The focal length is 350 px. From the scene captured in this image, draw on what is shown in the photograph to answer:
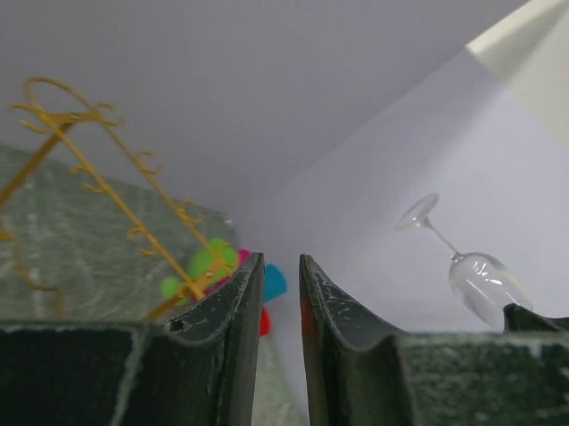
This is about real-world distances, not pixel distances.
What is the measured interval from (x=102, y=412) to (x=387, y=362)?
1.15 inches

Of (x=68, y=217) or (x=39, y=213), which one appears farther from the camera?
(x=68, y=217)

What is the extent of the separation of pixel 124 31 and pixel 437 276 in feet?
2.73

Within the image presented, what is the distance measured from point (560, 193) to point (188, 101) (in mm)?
833

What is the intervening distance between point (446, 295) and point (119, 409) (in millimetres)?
910

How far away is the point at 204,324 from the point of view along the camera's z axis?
0.08 meters

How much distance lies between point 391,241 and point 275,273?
0.32m

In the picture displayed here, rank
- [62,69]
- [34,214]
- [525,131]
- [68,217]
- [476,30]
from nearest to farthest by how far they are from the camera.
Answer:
[62,69]
[34,214]
[68,217]
[525,131]
[476,30]

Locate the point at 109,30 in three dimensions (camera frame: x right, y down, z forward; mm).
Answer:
(-289, -302, 578)

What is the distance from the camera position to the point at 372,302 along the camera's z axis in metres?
0.92

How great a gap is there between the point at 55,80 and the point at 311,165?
70.7 centimetres

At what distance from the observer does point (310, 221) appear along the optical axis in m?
1.07

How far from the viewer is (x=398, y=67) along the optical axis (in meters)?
0.90

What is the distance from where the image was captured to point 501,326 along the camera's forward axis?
422 millimetres

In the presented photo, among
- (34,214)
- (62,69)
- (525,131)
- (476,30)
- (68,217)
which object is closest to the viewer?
(62,69)

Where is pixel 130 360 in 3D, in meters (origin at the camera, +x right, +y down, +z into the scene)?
(-0.015, 0.015, 0.034)

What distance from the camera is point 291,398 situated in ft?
3.03

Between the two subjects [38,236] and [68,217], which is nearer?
[38,236]

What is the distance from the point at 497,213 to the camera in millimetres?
812

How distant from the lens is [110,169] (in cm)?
84.3

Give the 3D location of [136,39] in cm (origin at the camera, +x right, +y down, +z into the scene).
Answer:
(-25.6, -30.1, 60.6)

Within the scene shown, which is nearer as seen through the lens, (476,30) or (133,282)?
(133,282)

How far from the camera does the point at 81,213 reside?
72.9cm
